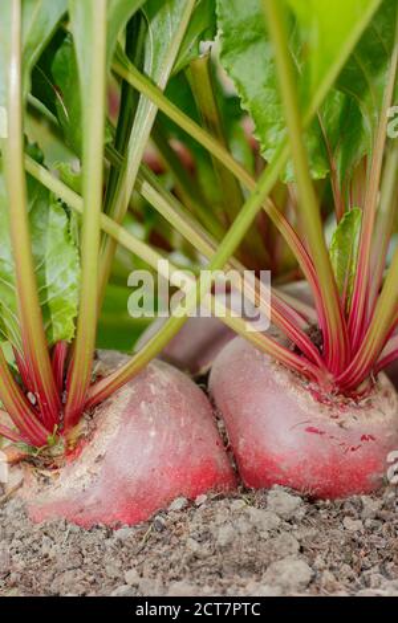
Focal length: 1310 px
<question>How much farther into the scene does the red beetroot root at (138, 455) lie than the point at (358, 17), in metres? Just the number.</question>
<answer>0.124</answer>
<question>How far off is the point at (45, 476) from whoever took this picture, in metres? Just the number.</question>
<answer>0.617</answer>
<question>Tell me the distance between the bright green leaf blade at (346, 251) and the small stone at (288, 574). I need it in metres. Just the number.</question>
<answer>0.158</answer>
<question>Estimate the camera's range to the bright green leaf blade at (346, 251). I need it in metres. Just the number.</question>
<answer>0.617</answer>
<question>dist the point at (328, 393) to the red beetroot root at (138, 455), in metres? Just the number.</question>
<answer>0.096</answer>
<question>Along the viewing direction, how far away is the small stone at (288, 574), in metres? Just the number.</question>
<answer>0.549</answer>
